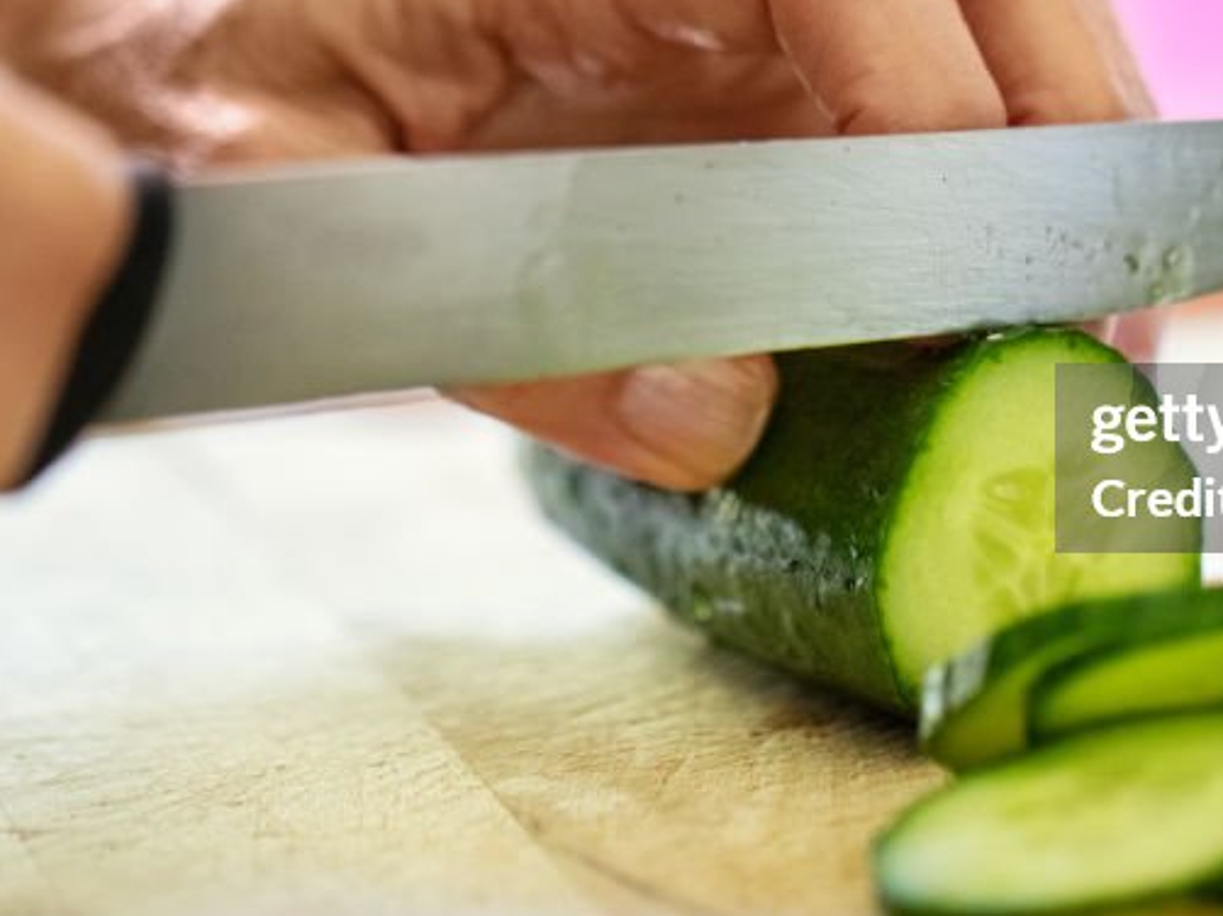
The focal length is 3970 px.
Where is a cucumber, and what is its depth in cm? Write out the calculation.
Pixel: (880, 510)
Endpoints: (590, 551), (1190, 466)
Size in pixels = √((1190 − 590)² + (551 − 466)²) = 606 px
Physical size ≈ 8.1 cm
Depth = focal length × physical size ÷ size in pixels = 3970 × 8.1 ÷ 606 = 53.1 cm
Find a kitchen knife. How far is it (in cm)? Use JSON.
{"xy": [671, 249], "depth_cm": 51.3}
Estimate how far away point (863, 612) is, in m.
0.525
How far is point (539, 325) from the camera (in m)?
0.502
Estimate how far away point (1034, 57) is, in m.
0.554
